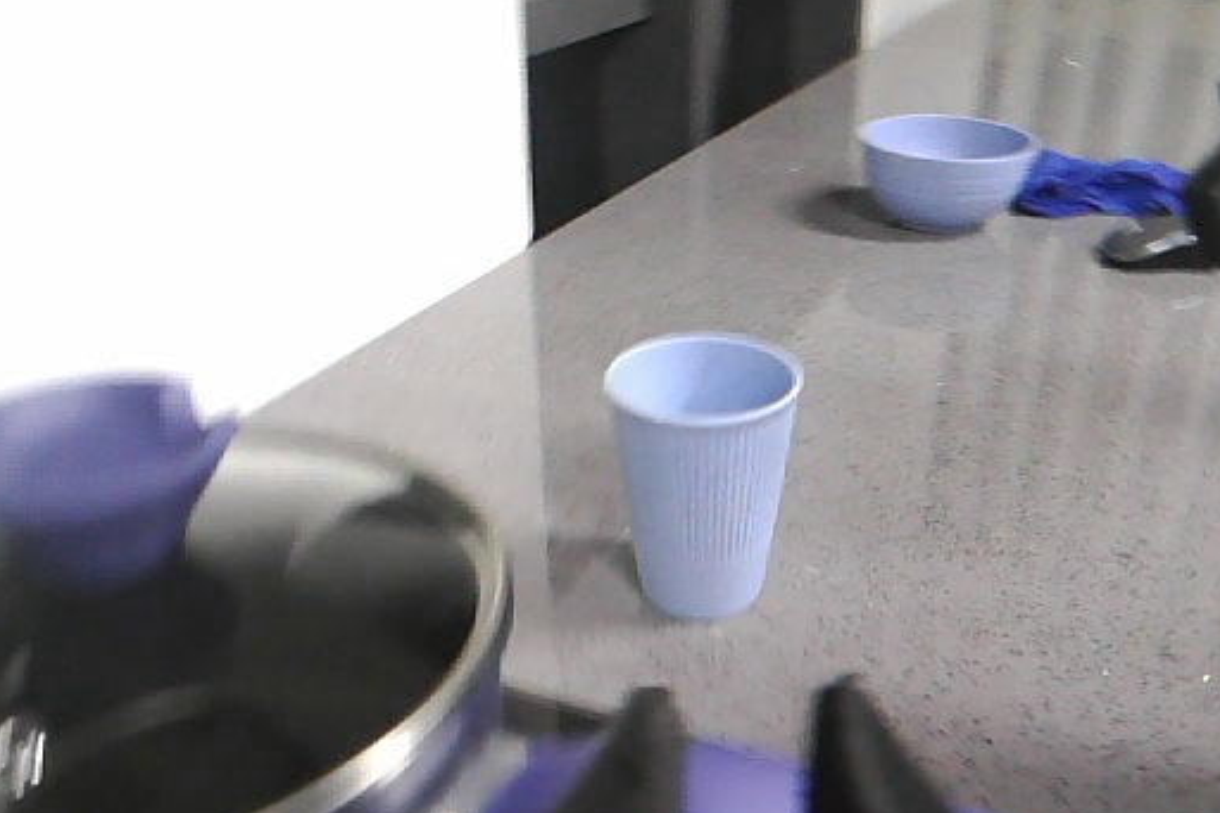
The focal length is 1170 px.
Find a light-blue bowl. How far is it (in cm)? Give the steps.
Position in the image: (945, 167)
Edge pixels: (864, 174), (1028, 174)
Size in the image = 1028 - 864 = 164 px
Actual size ≈ 13.5 cm
Depth = focal length * actual size / size in the image = 1170 * 13.5 / 164 = 96.3 cm
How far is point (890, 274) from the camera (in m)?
0.894
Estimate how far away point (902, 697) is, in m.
0.478
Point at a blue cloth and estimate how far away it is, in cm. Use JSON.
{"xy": [1104, 181], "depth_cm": 107.6}
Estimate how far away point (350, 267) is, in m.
0.744
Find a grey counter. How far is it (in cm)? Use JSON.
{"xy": [1057, 462], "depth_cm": 65.5}
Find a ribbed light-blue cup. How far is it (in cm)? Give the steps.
Position in the image: (697, 471)
Edge pixels: (702, 333), (702, 619)
Size in the image = 619 - 333 = 286 px
Actual size ≈ 12.7 cm
Depth = focal length * actual size / size in the image = 1170 * 12.7 / 286 = 52.0 cm
